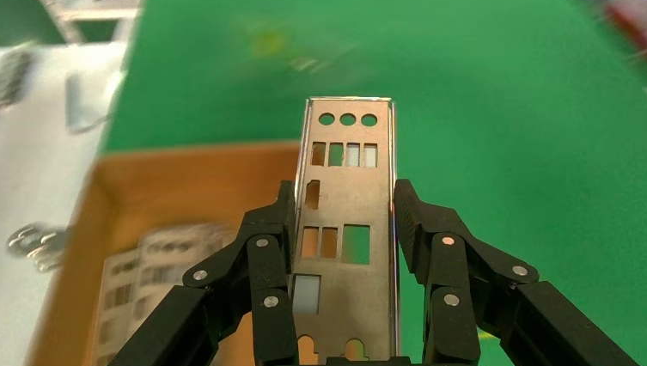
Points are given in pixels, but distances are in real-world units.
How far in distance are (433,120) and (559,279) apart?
0.594ft

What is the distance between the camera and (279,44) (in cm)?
43.8

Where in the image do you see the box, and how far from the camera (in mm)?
[161, 180], 320 mm

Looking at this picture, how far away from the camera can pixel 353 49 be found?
1.434ft

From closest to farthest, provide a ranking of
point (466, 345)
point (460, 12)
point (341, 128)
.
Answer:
1. point (466, 345)
2. point (341, 128)
3. point (460, 12)

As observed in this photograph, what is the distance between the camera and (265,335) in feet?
0.28

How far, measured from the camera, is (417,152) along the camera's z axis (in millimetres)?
359

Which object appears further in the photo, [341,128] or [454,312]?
[341,128]

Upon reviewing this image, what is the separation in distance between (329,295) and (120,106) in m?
0.34

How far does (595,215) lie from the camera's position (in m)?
0.33

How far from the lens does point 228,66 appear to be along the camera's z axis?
414 millimetres

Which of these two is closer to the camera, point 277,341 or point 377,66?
point 277,341

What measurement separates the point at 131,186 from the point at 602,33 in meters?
0.57

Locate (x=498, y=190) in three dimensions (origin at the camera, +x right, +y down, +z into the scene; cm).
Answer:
(15.9, 0.7, 34.1)

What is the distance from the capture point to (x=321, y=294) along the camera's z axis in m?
0.15

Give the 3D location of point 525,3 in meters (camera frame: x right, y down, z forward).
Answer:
(0.273, -0.244, 0.505)

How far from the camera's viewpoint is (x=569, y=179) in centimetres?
35.2

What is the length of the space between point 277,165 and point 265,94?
110 millimetres
